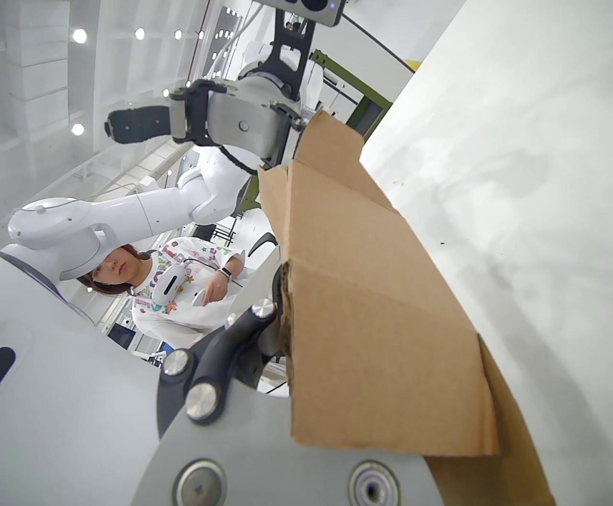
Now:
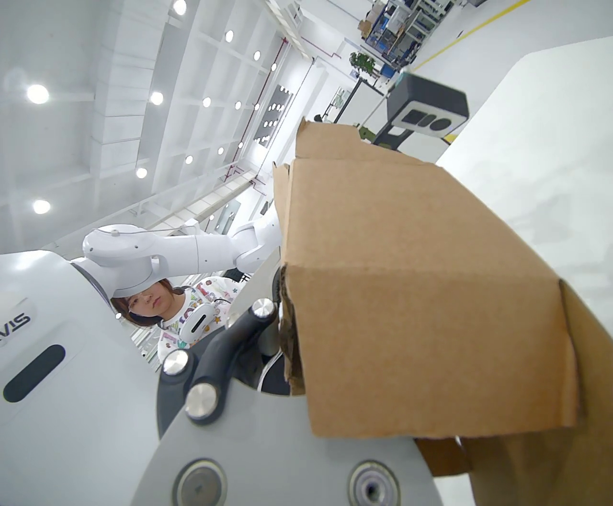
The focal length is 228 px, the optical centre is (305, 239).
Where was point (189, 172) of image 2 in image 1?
hidden
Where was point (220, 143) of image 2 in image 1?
[163, 83]
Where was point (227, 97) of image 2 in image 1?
[163, 25]
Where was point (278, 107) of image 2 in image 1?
[227, 34]
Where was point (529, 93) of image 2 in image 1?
[506, 10]
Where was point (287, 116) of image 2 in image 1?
[238, 44]
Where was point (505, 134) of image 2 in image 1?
[479, 59]
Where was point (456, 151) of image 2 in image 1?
[426, 80]
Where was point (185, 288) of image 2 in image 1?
[151, 253]
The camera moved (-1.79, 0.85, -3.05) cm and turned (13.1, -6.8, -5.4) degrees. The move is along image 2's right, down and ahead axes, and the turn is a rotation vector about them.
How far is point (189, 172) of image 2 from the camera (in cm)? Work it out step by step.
In image 1: hidden, so can't triangulate
Depth by eye ≈ 540.8 cm
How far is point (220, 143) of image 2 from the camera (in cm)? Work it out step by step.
In image 1: (163, 83)
Lens distortion: too large to triangulate
Depth by eye ≈ 570.7 cm
